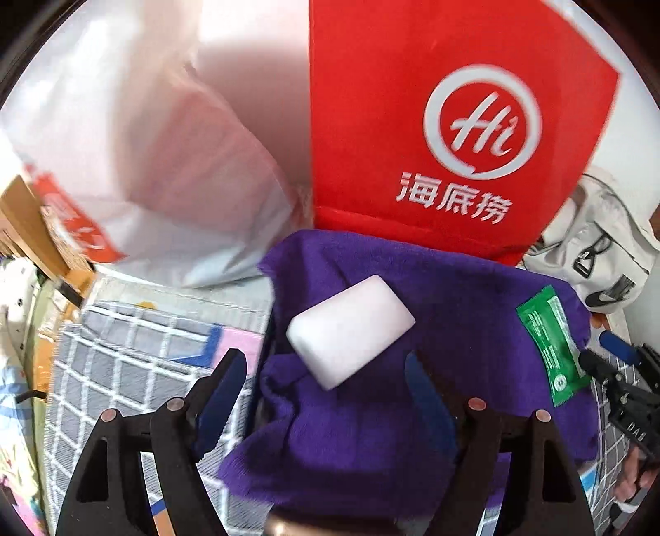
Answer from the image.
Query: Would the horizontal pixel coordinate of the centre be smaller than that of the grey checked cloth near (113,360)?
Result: no
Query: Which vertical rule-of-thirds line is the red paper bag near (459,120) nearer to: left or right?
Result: right
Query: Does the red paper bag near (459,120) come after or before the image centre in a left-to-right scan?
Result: after
